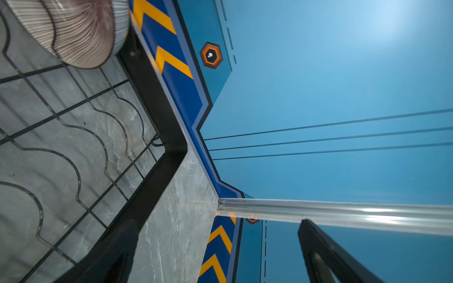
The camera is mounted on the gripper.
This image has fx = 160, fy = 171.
Right now, the pink striped bowl located at <78, 32> is 0.236 m from the gripper tips.
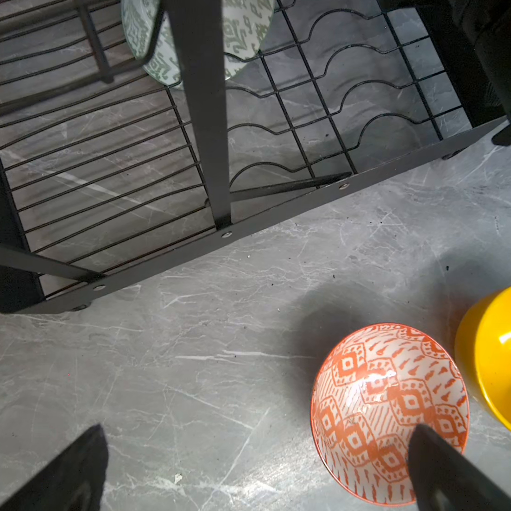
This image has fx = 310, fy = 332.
Right now, the orange-white bowl located at <380, 393> is 0.208 m from the gripper tips.
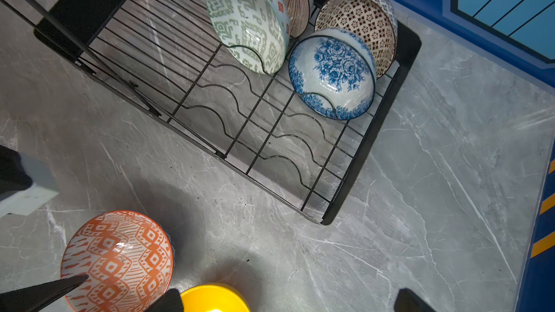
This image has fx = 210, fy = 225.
Right now, the green-white bowl located at <253, 30> is 0.342 m from the gripper tips.
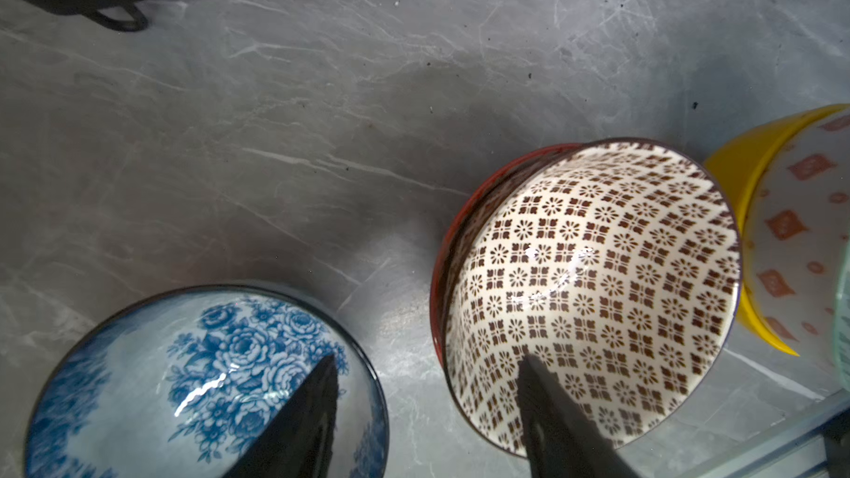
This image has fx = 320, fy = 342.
Right now, the orange-and-white diamond-print bowl located at <794, 234> is 0.145 m from the gripper tips.
